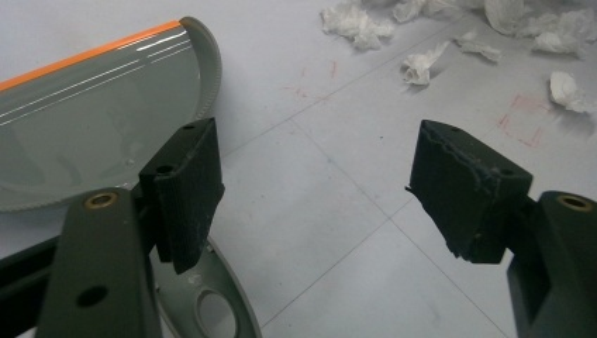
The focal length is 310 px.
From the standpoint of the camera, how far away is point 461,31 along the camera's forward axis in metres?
0.270

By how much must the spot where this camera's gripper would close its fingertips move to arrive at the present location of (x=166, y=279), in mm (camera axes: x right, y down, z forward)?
(-58, 50, 16)

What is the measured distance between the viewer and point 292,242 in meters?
0.167

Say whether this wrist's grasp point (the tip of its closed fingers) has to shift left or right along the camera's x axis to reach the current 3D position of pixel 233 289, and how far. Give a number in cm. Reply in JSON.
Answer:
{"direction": "left", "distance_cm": 3.1}

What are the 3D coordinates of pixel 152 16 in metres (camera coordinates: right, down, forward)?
(-0.127, -0.134, 0.265)

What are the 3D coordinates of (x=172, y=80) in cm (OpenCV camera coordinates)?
(-9.3, -6.5, 22.3)

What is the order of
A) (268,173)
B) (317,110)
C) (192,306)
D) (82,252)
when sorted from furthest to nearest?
(317,110), (268,173), (192,306), (82,252)

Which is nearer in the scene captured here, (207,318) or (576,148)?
(207,318)

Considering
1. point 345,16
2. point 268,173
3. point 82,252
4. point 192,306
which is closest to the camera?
point 82,252

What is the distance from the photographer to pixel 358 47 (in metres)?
0.254

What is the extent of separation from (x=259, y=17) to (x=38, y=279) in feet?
0.852

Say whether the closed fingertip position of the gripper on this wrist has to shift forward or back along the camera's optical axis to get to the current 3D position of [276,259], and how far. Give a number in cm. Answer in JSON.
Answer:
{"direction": "forward", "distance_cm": 5.4}

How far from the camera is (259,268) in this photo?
0.159 m

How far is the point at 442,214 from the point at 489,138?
0.147m

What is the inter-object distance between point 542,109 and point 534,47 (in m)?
0.071

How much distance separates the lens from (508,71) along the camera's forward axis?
245mm

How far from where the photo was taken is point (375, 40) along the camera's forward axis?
0.257 metres

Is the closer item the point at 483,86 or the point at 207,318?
the point at 207,318

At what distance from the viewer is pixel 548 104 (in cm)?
22.7

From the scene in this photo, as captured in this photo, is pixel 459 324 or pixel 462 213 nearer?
pixel 462 213

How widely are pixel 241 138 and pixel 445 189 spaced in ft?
0.455

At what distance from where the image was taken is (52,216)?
166 mm

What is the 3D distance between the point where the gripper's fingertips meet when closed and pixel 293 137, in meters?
0.097

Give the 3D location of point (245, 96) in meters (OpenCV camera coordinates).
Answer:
(-0.038, -0.053, 0.221)

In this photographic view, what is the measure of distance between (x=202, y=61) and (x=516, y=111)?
0.775ft

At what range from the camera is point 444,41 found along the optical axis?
0.859 feet

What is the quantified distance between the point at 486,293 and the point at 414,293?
3.8cm
